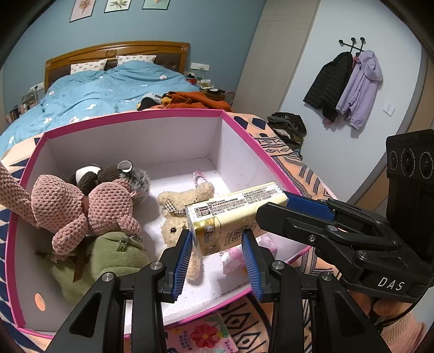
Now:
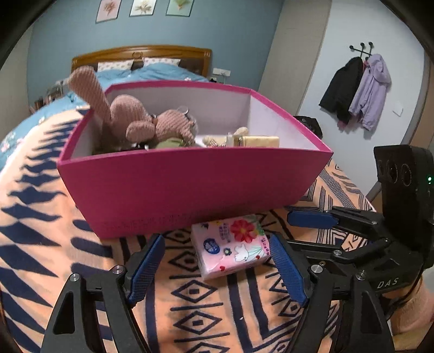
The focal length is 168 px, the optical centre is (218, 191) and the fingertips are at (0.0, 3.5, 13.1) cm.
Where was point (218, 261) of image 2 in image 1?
out of view
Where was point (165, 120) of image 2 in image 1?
[97, 204]
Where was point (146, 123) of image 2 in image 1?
[70, 229]
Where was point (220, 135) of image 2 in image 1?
[185, 176]
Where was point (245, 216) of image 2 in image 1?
[208, 317]
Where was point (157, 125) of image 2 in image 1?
[89, 212]
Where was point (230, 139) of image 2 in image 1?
[190, 225]
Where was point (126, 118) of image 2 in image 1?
[49, 222]
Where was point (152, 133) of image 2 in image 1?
[82, 234]
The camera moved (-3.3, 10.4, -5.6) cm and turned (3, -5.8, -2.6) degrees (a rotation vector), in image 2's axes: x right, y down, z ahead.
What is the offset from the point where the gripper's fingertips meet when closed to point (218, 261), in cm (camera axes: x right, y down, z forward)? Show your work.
In image 1: out of view, so can't triangulate
Estimated depth ≈ 13.8 cm
Right of the camera ≈ 0.0 cm
Down from the camera ≈ 6.1 cm
From the fingertips = (right, down, depth) - fingertips = (0.0, 6.1, 13.8) - (0.0, 3.5, 13.1) = (0.0, 2.6, 0.7) cm
Would closing now pinch that exact spot? no
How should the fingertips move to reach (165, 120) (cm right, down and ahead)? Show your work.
In image 1: (97, 204)
Lens distortion: too large to triangulate
Estimated depth ≈ 18.9 cm
Right of the camera ≈ -6.6 cm
Down from the camera ≈ -8.9 cm
From the fingertips = (right, down, depth) - fingertips = (-6.6, -8.9, 18.9) - (0.0, 3.5, 13.1) = (-6.6, -12.4, 5.8) cm
Would closing now pinch that exact spot? no
